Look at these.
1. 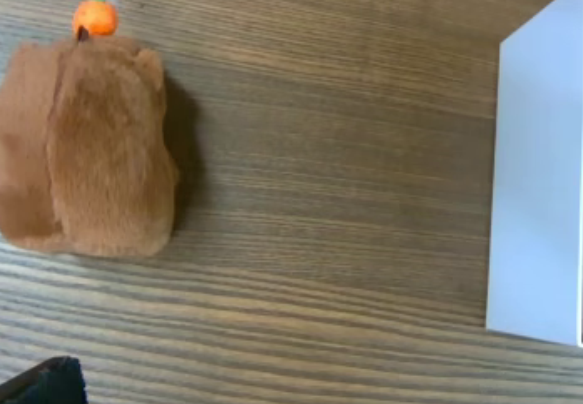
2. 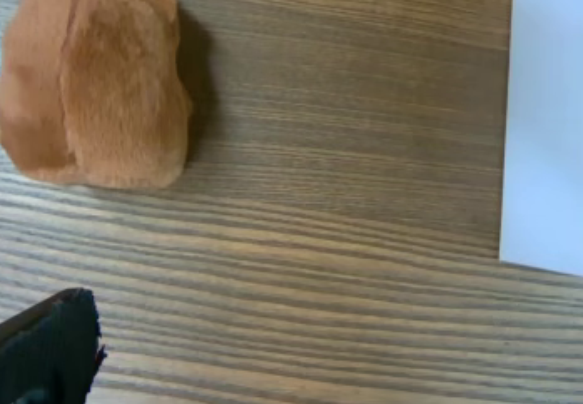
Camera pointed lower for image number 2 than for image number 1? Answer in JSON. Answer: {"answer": "yes"}
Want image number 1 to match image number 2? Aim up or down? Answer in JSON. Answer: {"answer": "down"}
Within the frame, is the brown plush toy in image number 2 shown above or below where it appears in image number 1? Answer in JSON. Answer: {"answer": "above"}
